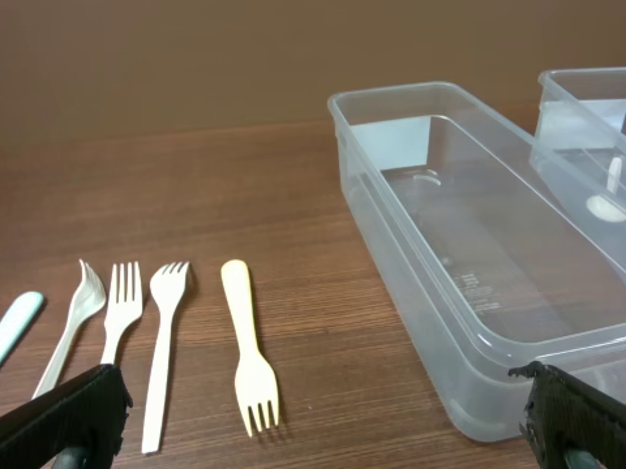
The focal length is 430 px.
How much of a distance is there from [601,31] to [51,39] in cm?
71.3

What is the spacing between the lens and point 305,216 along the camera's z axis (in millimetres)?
417

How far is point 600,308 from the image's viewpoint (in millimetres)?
280

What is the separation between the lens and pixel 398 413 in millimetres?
251

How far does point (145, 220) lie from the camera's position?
16.88 inches

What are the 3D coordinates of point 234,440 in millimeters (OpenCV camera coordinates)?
(-46, 120, 246)

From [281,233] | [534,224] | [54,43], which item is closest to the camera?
[534,224]

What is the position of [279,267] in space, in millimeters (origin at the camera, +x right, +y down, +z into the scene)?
(-28, 28, 361)

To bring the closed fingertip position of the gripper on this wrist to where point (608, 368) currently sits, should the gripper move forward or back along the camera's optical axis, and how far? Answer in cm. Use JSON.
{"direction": "forward", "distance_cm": 9.7}

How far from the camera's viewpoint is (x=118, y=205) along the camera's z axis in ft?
1.50

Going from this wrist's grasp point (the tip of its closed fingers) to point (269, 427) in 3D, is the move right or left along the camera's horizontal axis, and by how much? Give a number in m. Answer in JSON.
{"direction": "left", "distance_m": 0.028}

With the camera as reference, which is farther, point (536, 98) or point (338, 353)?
point (536, 98)

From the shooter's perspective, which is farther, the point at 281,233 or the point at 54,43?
the point at 54,43

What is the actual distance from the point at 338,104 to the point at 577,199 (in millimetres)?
215

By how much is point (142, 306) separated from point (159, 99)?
1.105 ft

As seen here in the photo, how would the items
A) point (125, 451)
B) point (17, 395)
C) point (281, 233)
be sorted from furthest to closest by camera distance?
1. point (281, 233)
2. point (17, 395)
3. point (125, 451)

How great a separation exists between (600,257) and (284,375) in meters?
0.22

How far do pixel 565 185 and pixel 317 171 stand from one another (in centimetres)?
26.7

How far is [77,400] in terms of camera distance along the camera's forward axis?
3.14 inches

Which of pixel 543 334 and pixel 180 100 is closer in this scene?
pixel 543 334

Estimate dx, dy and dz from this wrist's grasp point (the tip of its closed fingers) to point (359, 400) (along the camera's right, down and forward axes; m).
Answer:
(0.026, 0.069, 0.165)

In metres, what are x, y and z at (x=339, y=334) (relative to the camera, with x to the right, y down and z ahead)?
(0.019, 0.071, 0.301)

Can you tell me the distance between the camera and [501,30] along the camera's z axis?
551 millimetres

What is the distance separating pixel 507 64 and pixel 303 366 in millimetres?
525

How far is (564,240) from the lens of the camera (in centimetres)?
29.7

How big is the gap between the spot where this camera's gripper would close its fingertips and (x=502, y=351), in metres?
0.11

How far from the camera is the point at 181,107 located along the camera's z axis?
575 mm
